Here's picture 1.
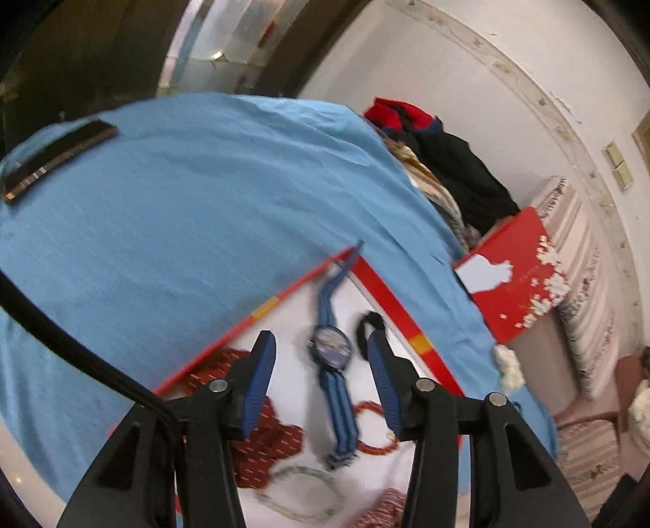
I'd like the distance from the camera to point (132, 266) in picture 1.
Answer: Looks like 14.9 centimeters.
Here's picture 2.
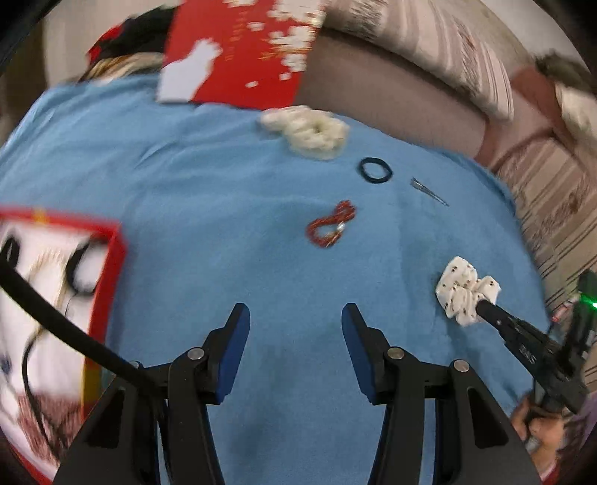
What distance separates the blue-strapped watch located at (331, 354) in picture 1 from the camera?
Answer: 19.1 centimeters or so.
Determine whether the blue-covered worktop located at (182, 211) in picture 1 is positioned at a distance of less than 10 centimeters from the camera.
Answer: no
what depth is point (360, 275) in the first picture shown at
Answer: The camera is 26.7 centimeters from point (360, 275) in the first picture shown.
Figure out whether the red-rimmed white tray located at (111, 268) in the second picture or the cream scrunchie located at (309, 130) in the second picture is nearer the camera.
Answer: The red-rimmed white tray is closest.
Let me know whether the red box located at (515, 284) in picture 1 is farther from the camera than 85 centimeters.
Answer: no
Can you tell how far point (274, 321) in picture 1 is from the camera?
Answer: The camera is 19.4 centimeters from point (274, 321) in picture 1.
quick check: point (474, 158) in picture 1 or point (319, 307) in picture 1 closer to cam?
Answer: Going with point (319, 307) in picture 1.
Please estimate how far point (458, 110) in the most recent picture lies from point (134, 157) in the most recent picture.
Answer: 67.3 centimeters or so.
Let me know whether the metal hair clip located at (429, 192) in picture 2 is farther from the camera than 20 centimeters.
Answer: yes
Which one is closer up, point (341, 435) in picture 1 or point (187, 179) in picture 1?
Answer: Pretty sure it's point (341, 435) in picture 1.
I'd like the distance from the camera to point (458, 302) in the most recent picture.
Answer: Looks like 20.0 centimeters.
